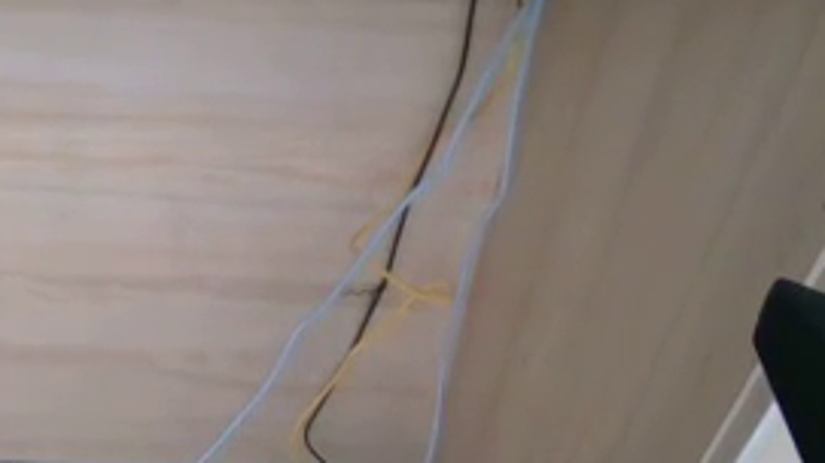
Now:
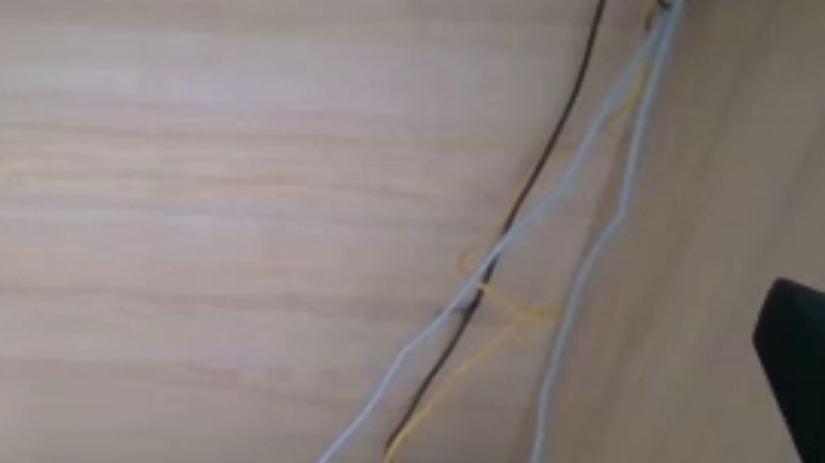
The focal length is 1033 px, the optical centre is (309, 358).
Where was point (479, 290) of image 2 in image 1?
[383, 272]
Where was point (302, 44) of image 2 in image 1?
[185, 25]
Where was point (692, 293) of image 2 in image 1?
[560, 270]
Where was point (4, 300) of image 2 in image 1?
out of view
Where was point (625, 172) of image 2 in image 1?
[512, 152]
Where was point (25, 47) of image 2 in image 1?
out of view
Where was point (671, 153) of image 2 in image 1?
[546, 132]
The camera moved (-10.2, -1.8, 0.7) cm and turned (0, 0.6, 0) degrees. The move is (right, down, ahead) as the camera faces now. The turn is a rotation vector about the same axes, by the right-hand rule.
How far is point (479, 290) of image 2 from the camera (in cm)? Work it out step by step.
In image 1: (383, 272)
Lens distortion: small
With the camera's turn undone = (383, 272) rotated by (0, -0.6, 0) degrees = (372, 272)
Disparity in x = 372 - 479 = -107 px
Pixels from centre = 372 - 309 = 63 px
Depth = (focal length * move right - pixels from centre * move ahead) / disparity = (1033 * (-10.2) - 63 * 0.7) / (-107) = (-10536.6 - 44.1) / (-107) = -10580.7 / (-107) = 98.9 cm
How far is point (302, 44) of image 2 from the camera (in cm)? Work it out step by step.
In image 1: (185, 25)
Lens distortion: small
With the camera's turn undone = (185, 25) rotated by (0, -0.6, 0) degrees = (174, 25)
Disparity in x = 174 - 302 = -128 px
Pixels from centre = 174 - 309 = -135 px
Depth = (focal length * move right - pixels from centre * move ahead) / disparity = (1033 * (-10.2) - (-135) * 0.7) / (-128) = (-10536.6 - (-94.5)) / (-128) = -10442.1 / (-128) = 81.6 cm
